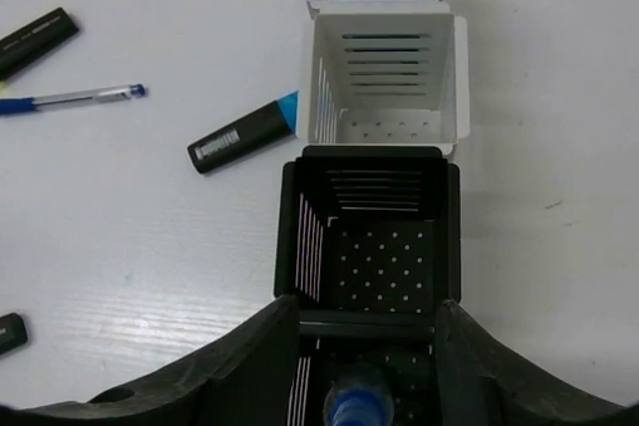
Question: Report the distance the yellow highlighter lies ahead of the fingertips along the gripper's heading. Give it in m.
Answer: About 0.270 m

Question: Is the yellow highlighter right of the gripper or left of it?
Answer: Left

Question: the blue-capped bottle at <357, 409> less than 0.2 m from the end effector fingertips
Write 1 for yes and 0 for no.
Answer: 1

